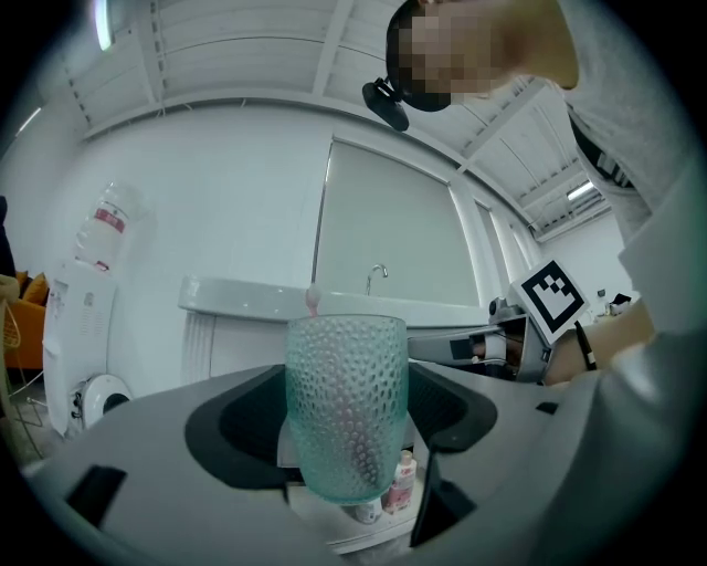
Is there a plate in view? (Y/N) N
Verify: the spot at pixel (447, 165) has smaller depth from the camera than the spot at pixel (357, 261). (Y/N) N
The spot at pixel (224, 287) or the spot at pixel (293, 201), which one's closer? spot at pixel (224, 287)
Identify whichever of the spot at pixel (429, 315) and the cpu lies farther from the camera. Not visible
